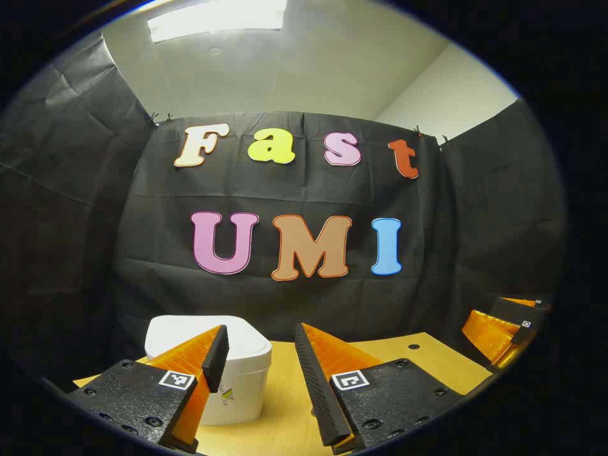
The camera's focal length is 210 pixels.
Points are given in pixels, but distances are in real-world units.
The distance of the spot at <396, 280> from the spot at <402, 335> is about 0.349 m.
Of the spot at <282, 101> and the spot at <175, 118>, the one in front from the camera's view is the spot at <175, 118>.
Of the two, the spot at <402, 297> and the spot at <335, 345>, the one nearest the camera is the spot at <335, 345>.
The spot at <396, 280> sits 0.824 m from the camera.
